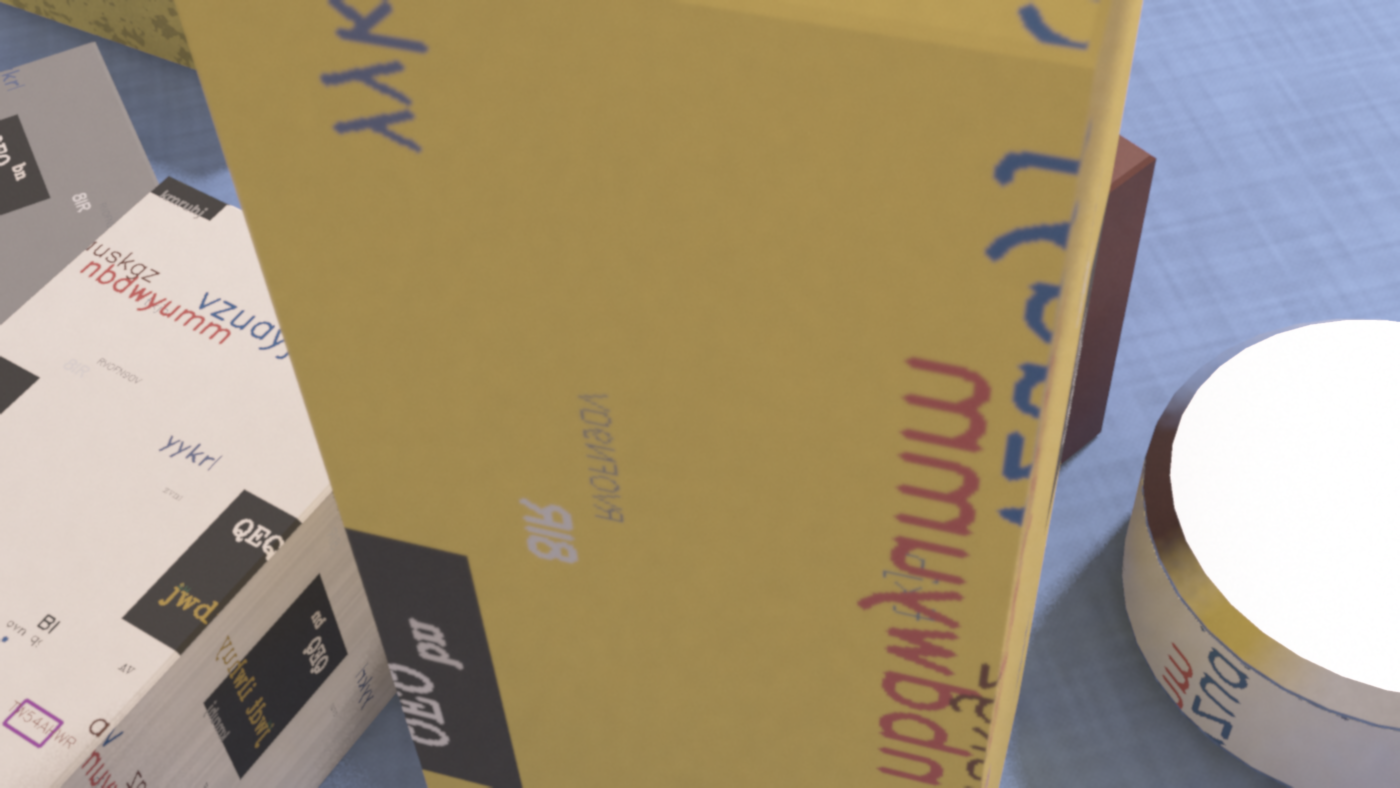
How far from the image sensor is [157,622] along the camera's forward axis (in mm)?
275

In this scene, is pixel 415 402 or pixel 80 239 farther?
pixel 80 239

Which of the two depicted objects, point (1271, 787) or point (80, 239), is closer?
point (1271, 787)

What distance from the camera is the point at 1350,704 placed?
0.292m

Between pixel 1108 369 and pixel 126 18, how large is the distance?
24.4cm

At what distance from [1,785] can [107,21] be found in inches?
9.43

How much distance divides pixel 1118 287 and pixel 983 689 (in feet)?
0.501

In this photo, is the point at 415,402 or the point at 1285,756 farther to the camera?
the point at 1285,756

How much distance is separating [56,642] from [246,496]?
0.114 feet

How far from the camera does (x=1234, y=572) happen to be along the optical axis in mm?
305

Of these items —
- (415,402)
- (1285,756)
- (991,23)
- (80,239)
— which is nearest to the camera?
(991,23)

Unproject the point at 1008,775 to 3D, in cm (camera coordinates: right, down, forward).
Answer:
(5.3, 6.5, 32.2)

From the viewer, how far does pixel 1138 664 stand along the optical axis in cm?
33.5

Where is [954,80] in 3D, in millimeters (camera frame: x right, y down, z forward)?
(18, -22, 133)

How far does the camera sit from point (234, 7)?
14.8cm

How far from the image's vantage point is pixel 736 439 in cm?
17.3

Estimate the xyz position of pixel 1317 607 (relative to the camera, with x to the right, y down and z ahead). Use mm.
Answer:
(98, 34, 300)

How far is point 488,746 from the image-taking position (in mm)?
238

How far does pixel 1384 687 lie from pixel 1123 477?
3.15 inches

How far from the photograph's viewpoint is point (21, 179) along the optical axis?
15.16 inches

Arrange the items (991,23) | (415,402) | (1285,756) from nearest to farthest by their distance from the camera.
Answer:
(991,23)
(415,402)
(1285,756)

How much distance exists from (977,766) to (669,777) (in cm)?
4.2

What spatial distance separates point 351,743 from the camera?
32.9cm
